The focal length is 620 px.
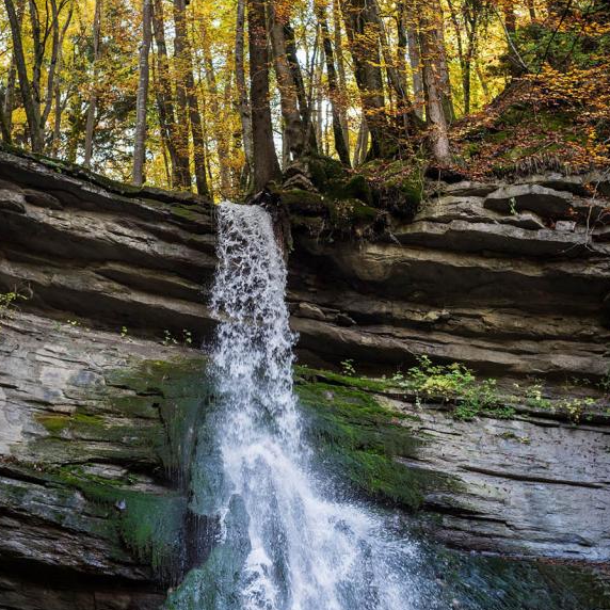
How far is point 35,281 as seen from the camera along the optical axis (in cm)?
1042

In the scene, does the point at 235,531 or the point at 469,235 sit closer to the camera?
the point at 235,531

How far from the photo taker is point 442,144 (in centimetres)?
1233

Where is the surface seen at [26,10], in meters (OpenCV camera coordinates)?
(-8.06, -8.53, 18.17)

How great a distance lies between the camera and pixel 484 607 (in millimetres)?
6978

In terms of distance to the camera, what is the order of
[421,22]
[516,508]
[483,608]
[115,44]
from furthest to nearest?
[115,44] > [421,22] > [516,508] > [483,608]

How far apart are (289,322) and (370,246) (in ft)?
6.75

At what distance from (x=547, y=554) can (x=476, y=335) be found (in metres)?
4.37

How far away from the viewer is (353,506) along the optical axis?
8369mm

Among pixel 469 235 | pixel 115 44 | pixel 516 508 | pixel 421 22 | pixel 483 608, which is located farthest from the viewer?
pixel 115 44

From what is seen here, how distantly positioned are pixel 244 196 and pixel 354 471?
25.5 ft

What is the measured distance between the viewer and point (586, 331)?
11.2m

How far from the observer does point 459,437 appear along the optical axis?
369 inches

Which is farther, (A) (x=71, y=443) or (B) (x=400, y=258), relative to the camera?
(B) (x=400, y=258)

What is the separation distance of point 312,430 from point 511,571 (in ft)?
10.8

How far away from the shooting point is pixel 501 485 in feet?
28.4

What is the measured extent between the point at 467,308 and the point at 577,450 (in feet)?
10.7

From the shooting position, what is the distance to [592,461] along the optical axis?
29.8ft

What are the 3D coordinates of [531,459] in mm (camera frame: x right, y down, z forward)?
(3341, 2271, 9071)

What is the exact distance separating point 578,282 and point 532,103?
478 centimetres

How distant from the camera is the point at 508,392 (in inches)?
425

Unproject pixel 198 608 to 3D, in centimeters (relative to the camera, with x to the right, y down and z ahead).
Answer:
(-113, 323, 662)

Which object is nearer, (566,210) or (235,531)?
(235,531)
